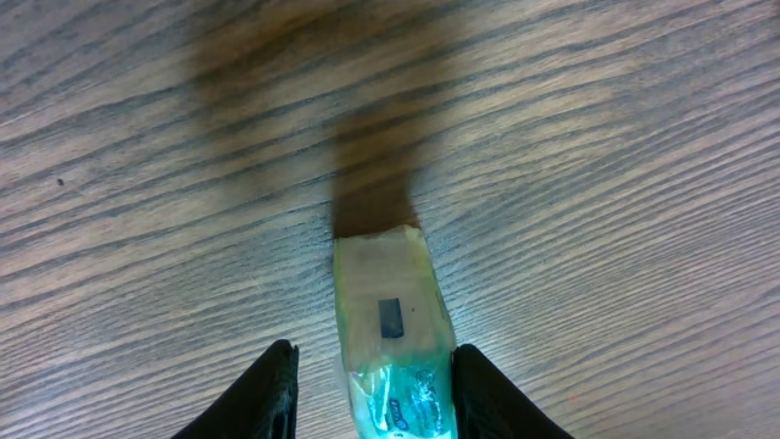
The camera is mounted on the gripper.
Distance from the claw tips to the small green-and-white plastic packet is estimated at 8 mm.
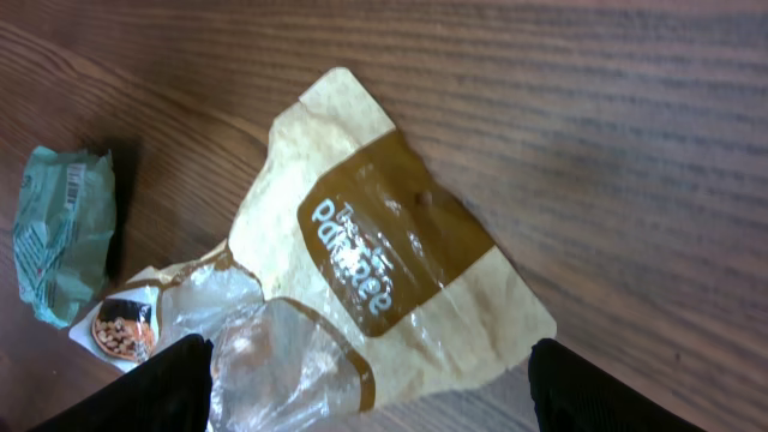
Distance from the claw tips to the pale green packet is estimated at 249 mm.
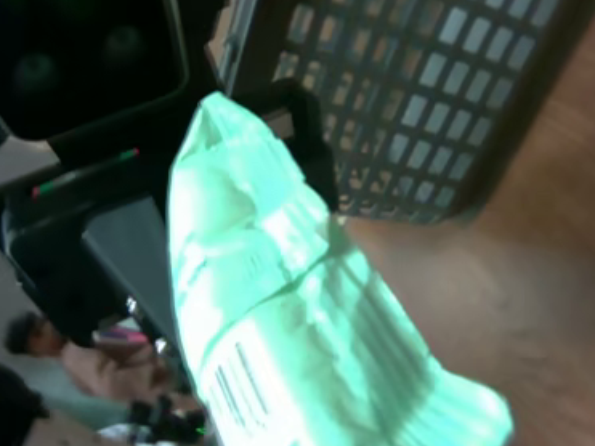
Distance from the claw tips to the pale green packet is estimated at 29 mm.
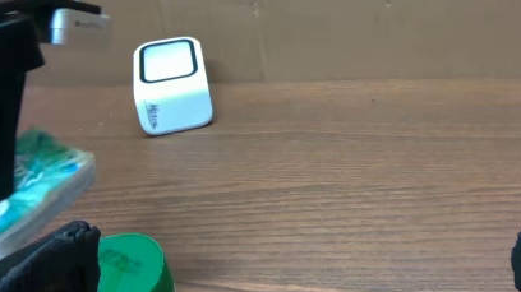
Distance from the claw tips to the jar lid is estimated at 163 mm.
